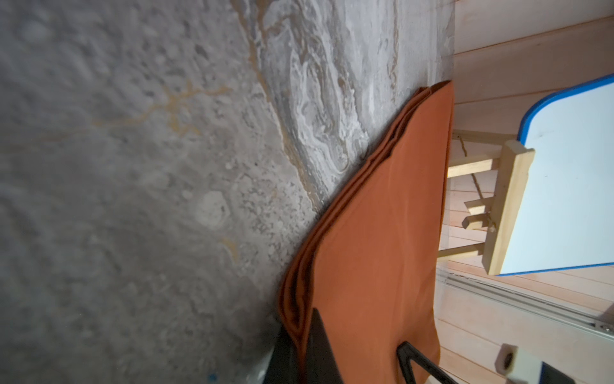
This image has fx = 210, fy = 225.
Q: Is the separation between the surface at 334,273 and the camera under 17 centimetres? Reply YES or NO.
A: YES
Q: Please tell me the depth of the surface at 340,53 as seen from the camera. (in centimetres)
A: I'd estimate 10.0 centimetres.
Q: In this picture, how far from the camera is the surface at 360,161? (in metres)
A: 0.130 metres.
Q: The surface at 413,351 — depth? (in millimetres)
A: Its depth is about 237 millimetres.
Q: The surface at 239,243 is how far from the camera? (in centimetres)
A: The surface at 239,243 sits about 7.2 centimetres away.
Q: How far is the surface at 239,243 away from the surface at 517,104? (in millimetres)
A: ~458 millimetres
